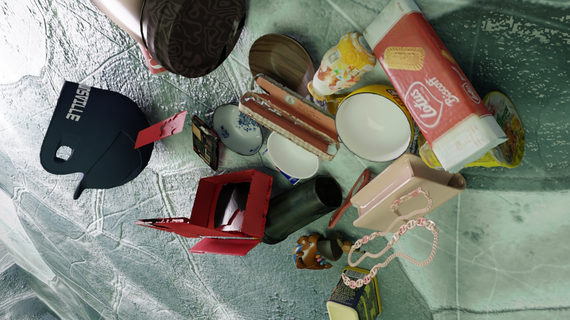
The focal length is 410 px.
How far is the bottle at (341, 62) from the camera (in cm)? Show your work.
Edge pixels: (311, 94), (367, 44)
Real span ≈ 11.1 cm
Span in pixels = √((367 - 311)² + (94 - 44)²) = 75 px
Depth = focal length × real span / span in pixels = 410 × 11.1 / 75 = 60.7 cm
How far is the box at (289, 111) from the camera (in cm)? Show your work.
Edge pixels: (245, 92), (339, 147)
Real span ≈ 17.7 cm
Span in pixels = √((339 - 245)² + (147 - 92)²) = 109 px
Depth = focal length × real span / span in pixels = 410 × 17.7 / 109 = 66.6 cm
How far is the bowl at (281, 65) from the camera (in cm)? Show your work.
Edge pixels: (250, 47), (314, 74)
Real span ≈ 11.2 cm
Span in pixels = √((314 - 250)² + (74 - 47)²) = 69 px
Depth = focal length × real span / span in pixels = 410 × 11.2 / 69 = 66.6 cm
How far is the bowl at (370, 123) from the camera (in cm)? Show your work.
Edge pixels: (335, 125), (413, 125)
Real span ≈ 11.7 cm
Span in pixels = 413 - 335 = 78 px
Depth = focal length × real span / span in pixels = 410 × 11.7 / 78 = 61.5 cm
